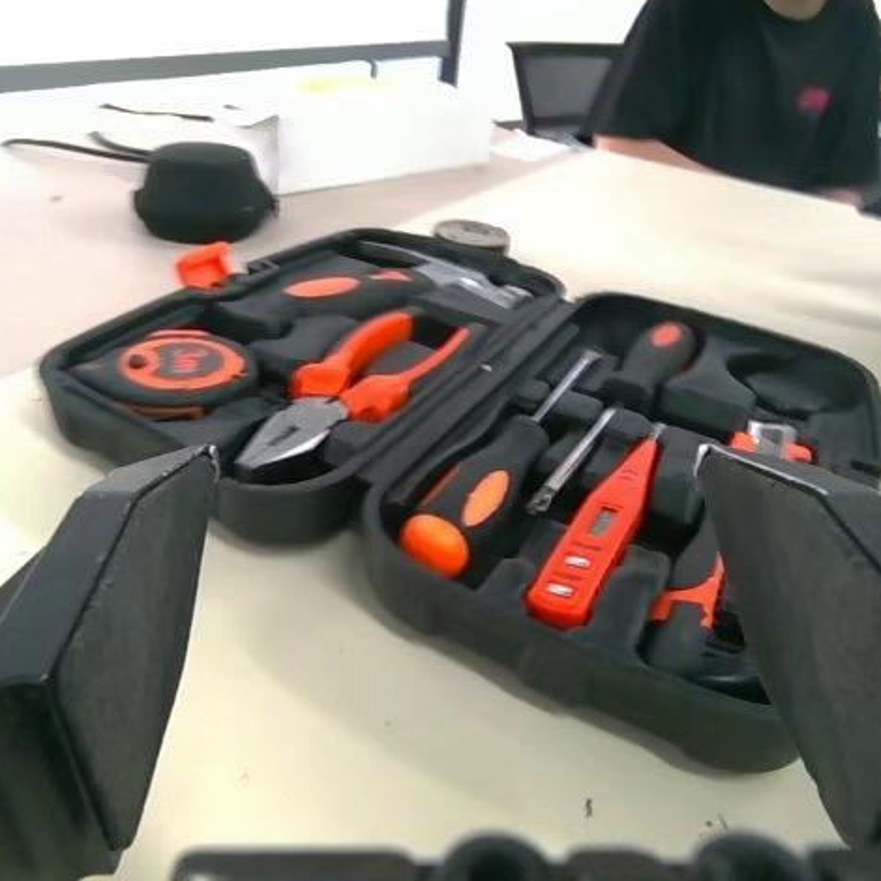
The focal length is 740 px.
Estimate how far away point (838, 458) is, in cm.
26.8
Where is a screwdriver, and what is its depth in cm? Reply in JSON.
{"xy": [563, 595], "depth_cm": 20.1}
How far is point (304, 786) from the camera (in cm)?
17.0
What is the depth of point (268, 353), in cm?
30.7
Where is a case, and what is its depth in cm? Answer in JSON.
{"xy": [375, 469], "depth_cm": 23.8}
